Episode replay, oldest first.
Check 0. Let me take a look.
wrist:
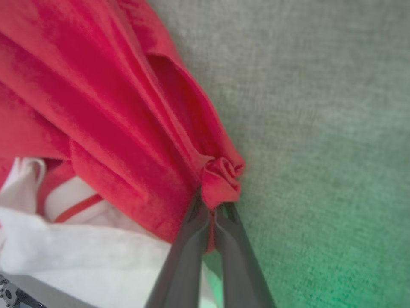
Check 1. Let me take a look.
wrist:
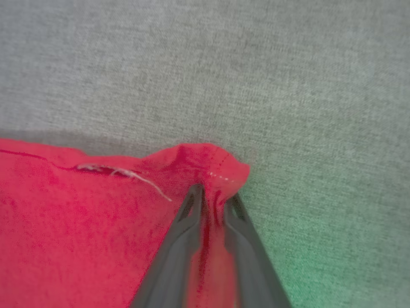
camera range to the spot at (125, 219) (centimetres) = 9.8
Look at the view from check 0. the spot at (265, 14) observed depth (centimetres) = 6.5
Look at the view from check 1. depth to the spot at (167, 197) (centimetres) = 9.6
